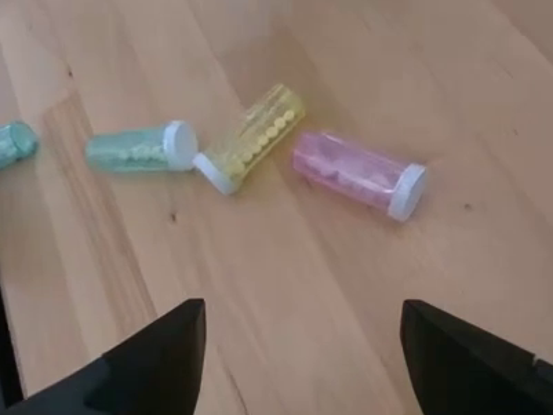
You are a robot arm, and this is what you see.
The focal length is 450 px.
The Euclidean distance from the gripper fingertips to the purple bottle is 12.0cm.
